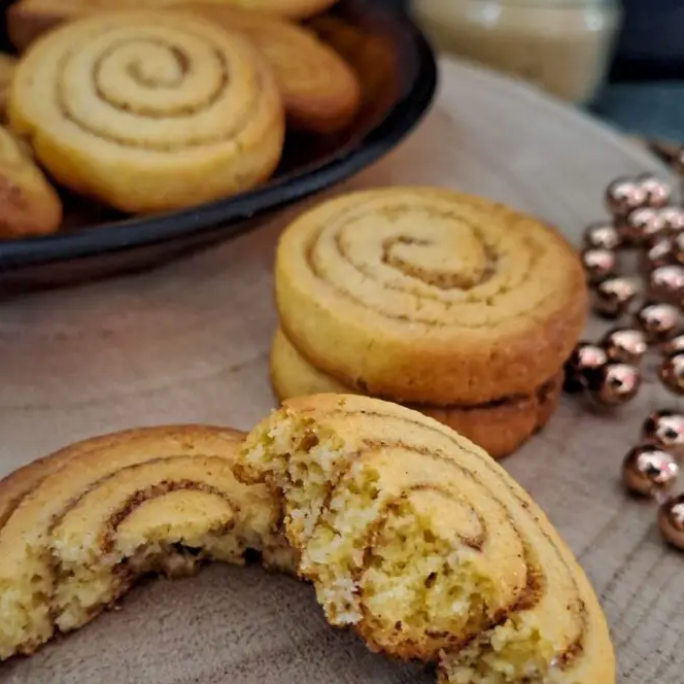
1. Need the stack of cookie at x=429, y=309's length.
Maybe 6.0 cm.
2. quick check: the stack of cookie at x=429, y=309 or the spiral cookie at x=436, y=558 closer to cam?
The spiral cookie is the nearer one.
